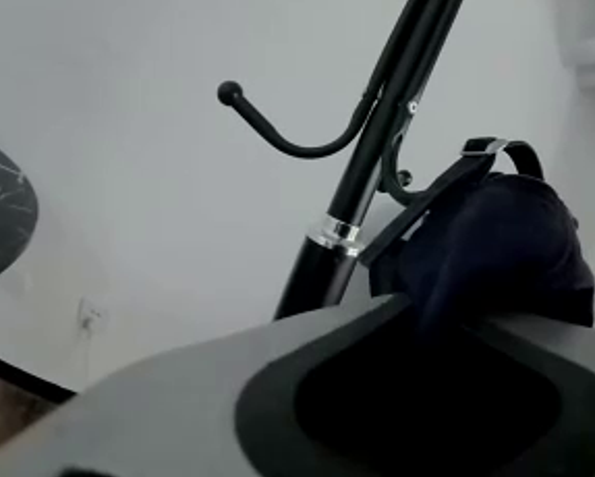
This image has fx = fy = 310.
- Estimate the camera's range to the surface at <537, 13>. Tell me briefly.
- The surface at <537, 13> sits 0.834 m from the camera.
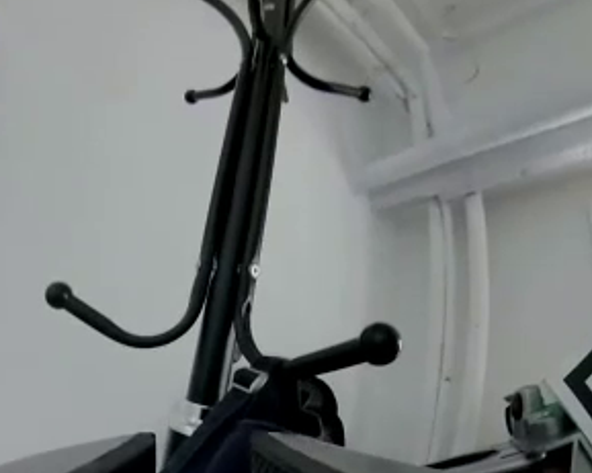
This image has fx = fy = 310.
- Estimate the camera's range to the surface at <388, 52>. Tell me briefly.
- The surface at <388, 52> sits 1.744 m from the camera.
